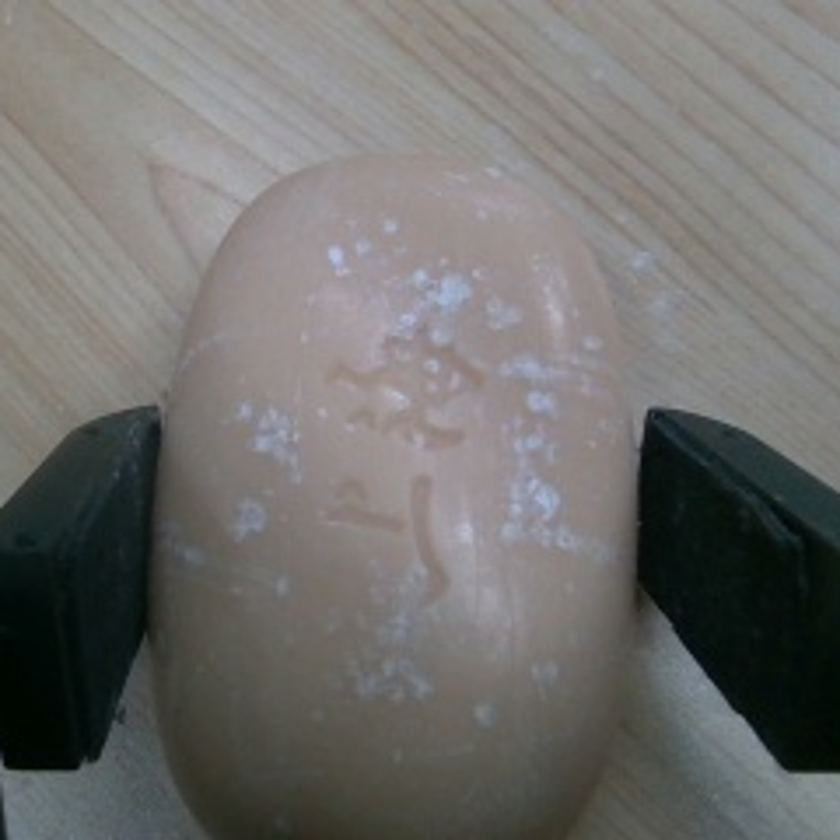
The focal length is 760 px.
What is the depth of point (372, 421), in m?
0.073
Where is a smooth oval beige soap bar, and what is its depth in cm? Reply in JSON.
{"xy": [397, 523], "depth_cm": 7.0}
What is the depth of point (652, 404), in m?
0.112
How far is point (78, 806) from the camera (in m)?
0.099
